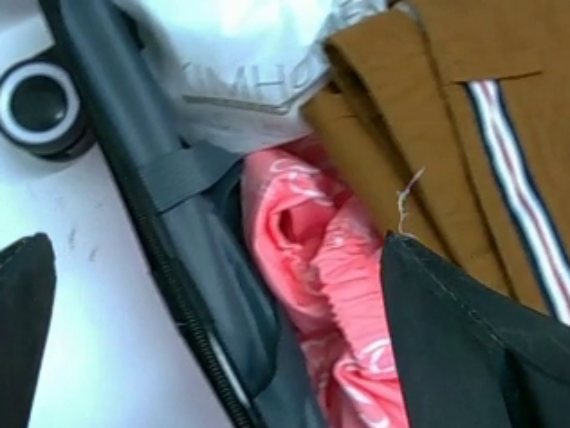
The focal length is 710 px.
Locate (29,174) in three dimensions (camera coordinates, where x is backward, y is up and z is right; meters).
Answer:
(-0.429, 0.025, -0.158)

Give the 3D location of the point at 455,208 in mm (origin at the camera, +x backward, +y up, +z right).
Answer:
(-302, 3, 71)

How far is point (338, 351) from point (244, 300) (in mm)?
48

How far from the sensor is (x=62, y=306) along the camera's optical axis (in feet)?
1.351

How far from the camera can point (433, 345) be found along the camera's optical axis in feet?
0.375

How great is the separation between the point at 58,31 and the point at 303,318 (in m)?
0.177

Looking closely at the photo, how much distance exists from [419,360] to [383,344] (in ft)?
0.591

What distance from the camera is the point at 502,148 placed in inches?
12.25

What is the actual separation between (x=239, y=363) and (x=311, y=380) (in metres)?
0.034

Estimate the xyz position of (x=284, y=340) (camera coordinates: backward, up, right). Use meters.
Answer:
(-0.316, -0.055, -0.001)

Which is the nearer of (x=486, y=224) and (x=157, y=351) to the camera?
(x=486, y=224)

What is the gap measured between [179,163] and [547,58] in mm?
180

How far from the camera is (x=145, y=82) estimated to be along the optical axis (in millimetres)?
343

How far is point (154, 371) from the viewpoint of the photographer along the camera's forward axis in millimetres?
403

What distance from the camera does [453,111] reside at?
311 mm

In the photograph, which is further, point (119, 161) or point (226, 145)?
point (226, 145)

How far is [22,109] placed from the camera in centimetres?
38.6

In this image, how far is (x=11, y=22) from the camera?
0.450 metres

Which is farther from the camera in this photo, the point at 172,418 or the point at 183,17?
the point at 172,418

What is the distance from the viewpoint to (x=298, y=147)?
0.372 m

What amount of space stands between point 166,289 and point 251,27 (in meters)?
0.116
